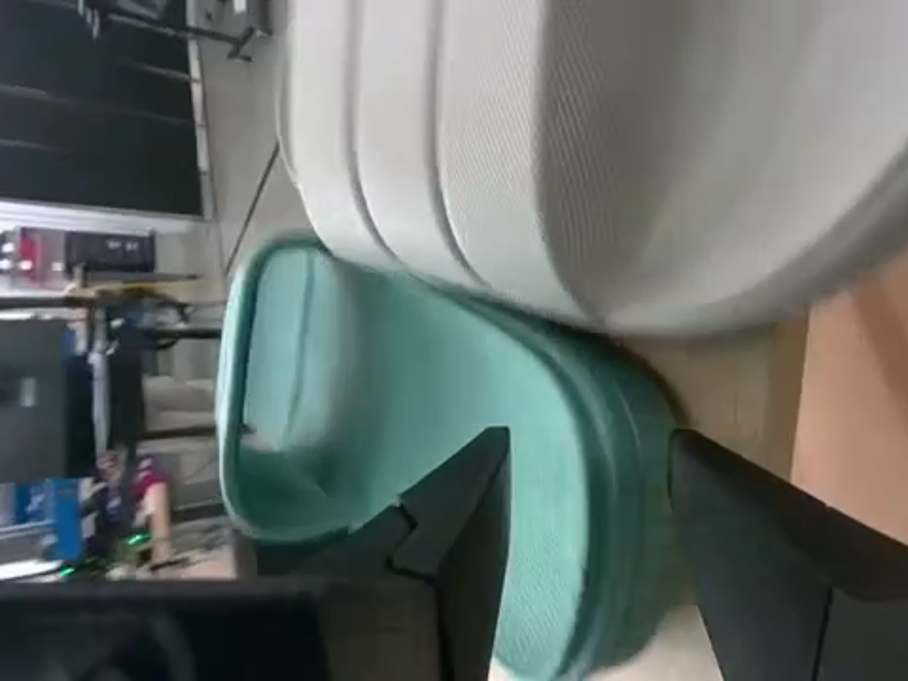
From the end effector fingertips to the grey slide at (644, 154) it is 5 cm.
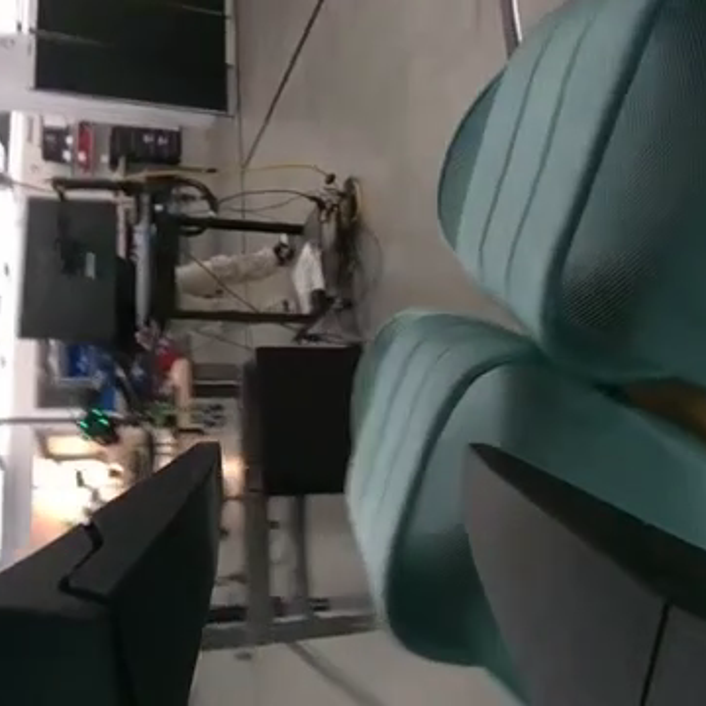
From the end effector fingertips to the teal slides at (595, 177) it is 9 cm.
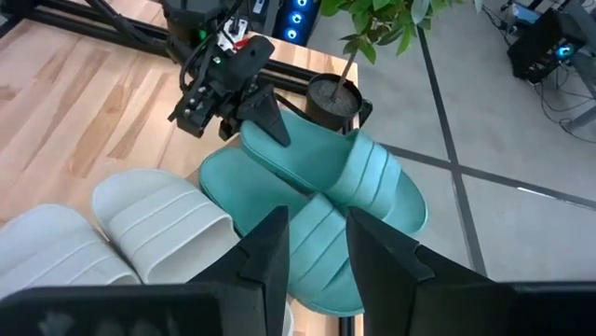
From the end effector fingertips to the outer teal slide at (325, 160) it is 29 cm.
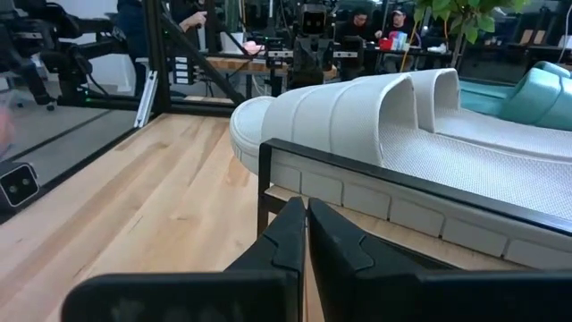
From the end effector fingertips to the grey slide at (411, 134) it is 13 cm.
